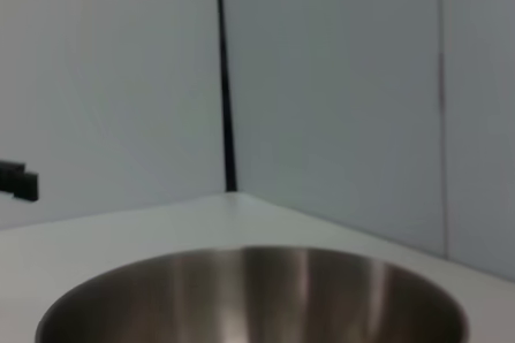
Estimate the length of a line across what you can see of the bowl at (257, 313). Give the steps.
Physical size: about 22.0 cm
Opposite edges: (42, 320), (468, 320)
Apparent size = 468 - 42 = 426 px
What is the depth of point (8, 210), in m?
0.913
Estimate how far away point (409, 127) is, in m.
0.737
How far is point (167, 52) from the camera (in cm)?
99.4
